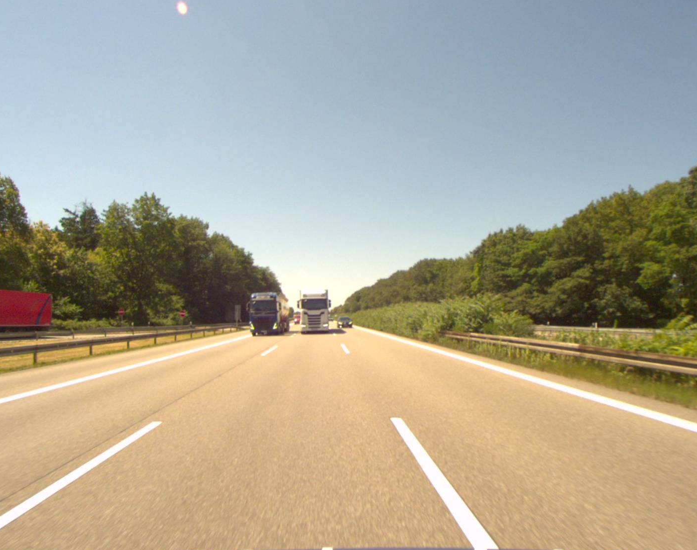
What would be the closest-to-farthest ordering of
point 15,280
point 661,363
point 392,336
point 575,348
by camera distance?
point 661,363, point 575,348, point 392,336, point 15,280

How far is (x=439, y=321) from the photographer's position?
77.1 ft

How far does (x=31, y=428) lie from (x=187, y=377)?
19.3 feet

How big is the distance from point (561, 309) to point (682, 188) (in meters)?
22.4

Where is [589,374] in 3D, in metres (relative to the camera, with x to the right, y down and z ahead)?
(5.34, 2.27, 10.15)

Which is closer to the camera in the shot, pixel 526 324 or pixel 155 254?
pixel 526 324

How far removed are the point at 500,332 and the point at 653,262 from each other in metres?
49.8

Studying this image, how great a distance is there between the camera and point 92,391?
33.5ft

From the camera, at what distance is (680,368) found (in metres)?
7.81

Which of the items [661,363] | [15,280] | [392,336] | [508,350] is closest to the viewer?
[661,363]

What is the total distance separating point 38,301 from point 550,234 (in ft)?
239

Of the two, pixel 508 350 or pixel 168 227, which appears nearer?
pixel 508 350

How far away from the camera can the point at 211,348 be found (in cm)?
2361

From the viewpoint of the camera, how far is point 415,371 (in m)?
12.8

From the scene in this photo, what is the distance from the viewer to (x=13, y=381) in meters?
12.1

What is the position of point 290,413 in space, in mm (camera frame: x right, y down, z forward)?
(-995, 2401, 7558)

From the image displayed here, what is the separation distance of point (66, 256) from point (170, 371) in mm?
63905

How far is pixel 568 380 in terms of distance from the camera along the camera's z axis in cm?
1031

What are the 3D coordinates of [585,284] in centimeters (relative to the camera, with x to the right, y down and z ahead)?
(3460, 173, 6840)

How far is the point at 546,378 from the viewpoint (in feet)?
36.1

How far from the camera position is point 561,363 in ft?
38.7

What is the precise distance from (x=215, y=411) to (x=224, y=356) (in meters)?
11.2

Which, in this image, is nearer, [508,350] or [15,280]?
[508,350]
